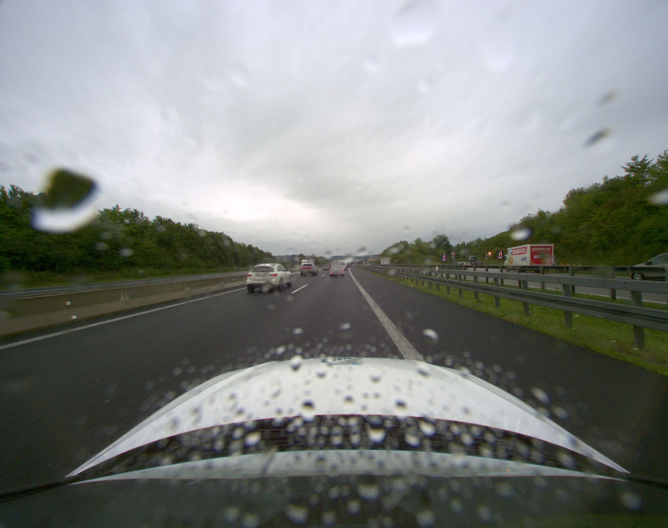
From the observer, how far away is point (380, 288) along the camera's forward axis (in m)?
15.6

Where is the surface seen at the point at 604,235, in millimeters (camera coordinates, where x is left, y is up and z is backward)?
(-32270, 3255, -30383)

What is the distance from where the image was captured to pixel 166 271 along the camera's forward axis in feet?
154

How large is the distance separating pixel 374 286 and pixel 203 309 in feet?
34.8

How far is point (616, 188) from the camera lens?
1577 inches

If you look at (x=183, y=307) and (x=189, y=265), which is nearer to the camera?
(x=183, y=307)

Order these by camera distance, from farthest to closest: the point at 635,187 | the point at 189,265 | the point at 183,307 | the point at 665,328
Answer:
the point at 189,265
the point at 635,187
the point at 183,307
the point at 665,328

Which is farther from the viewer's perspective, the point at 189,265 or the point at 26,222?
the point at 189,265

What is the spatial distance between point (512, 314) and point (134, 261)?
51784mm

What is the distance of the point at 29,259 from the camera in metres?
26.2

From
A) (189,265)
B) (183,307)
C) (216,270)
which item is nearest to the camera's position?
(183,307)

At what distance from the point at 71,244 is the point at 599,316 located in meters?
47.7

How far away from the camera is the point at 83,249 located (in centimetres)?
3269

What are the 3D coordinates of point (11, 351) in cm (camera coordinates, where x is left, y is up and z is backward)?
(620, -166, -474)

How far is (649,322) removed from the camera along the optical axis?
3.87 m

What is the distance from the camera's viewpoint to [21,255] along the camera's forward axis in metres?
25.8

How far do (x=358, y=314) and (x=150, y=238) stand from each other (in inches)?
2119

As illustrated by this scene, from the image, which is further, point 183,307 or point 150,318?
point 183,307

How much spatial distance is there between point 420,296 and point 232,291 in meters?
10.5

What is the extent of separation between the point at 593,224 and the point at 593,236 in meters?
2.01

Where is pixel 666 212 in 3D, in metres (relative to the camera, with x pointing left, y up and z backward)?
(-30.22, 4.53, -23.07)

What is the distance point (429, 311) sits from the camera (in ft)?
25.5

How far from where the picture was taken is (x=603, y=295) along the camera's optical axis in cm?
857
